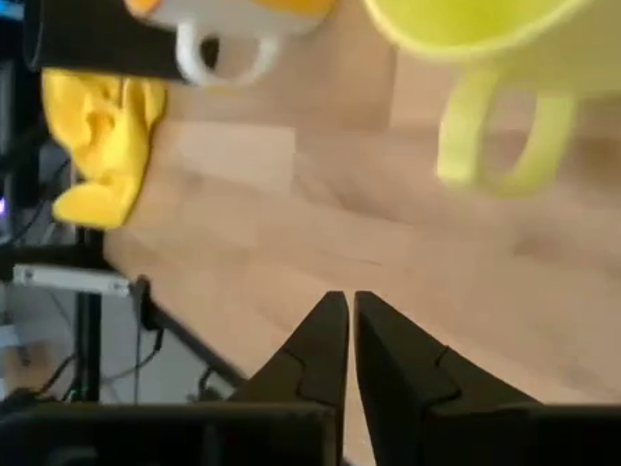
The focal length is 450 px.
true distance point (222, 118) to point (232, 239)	0.100 m
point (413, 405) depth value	0.063 m
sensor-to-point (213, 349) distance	0.404 m
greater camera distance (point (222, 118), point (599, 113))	Point (222, 118)
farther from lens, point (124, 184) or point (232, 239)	Point (124, 184)
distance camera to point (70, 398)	0.658 m
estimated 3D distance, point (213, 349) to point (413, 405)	0.365 m
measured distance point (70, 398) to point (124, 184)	0.357 m
